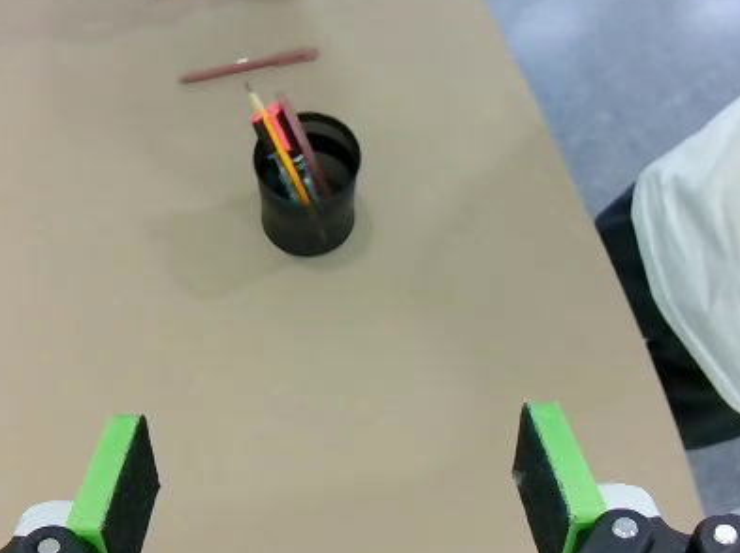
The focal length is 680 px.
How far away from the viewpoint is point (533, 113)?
2.160 feet

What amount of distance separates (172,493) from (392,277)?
0.837 feet

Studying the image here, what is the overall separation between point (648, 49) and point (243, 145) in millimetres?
1777

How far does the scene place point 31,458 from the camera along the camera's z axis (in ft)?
1.644

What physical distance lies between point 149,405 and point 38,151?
0.924 feet

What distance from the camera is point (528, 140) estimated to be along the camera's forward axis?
64.5cm

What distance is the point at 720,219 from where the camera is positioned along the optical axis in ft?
1.967

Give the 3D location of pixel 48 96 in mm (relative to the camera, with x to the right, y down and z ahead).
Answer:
(-330, -182, 632)

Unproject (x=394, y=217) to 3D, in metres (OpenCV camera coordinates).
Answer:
(0.022, -0.052, 0.604)

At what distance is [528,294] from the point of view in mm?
585

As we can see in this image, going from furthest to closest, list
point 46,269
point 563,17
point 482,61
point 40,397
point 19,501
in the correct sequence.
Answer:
point 563,17 > point 482,61 > point 46,269 > point 40,397 > point 19,501

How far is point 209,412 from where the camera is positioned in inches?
20.82

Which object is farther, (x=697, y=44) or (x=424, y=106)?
(x=697, y=44)

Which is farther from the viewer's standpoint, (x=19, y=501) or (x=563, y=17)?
(x=563, y=17)

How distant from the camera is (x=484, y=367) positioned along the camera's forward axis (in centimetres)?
55.8

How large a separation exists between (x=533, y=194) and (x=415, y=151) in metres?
0.118

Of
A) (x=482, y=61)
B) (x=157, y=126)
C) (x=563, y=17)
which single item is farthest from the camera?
(x=563, y=17)

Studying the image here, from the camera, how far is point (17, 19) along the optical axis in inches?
26.36

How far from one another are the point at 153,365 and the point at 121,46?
13.80 inches

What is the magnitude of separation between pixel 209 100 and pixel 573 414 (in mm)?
444

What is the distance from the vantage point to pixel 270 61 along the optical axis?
658 mm

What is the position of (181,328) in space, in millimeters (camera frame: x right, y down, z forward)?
(-156, 44, 554)

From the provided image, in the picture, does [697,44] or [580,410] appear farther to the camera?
[697,44]
